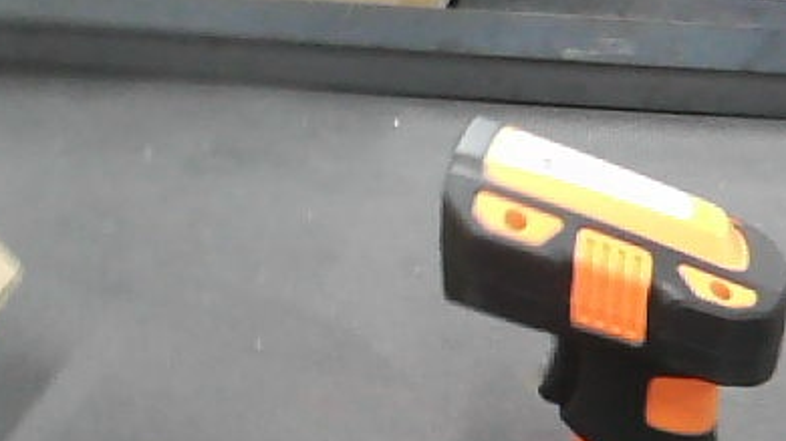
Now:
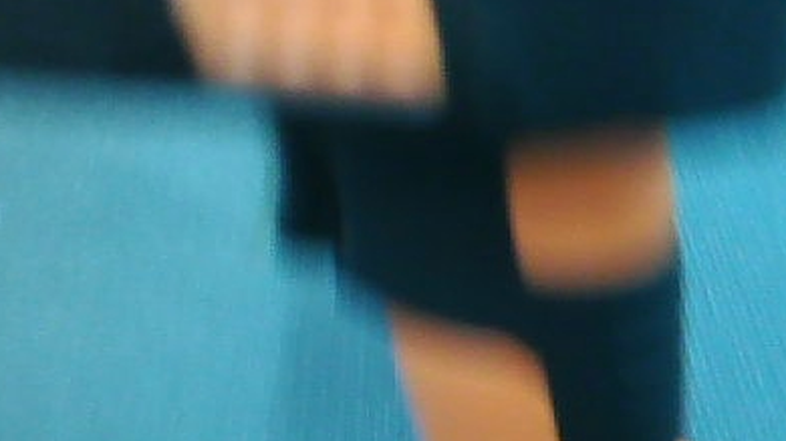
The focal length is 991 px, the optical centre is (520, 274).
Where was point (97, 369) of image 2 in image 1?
out of view
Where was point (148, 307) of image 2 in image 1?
[352, 418]
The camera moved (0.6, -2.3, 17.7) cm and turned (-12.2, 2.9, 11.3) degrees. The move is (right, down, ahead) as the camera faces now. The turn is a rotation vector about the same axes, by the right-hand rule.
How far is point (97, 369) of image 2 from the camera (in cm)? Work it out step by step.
Match in image 1: out of view, so can't triangulate
Estimated depth: about 24.4 cm
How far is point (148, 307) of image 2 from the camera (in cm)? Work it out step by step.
Match in image 1: (352, 418)
Lens distortion: small
Corrected for the turn = (352, 418) rotated by (12.2, -2.9, -11.3) degrees = (313, 243)
Disparity in x = 313 - 148 = 165 px
Pixels from centre = 313 - 520 = -207 px
Depth = (focal length * move right - pixels from centre * move ahead) / disparity = (991 * 0.6 - (-207) * 17.7) / 165 = (594.6 - (-3663.9)) / 165 = 4258.5 / 165 = 25.8 cm
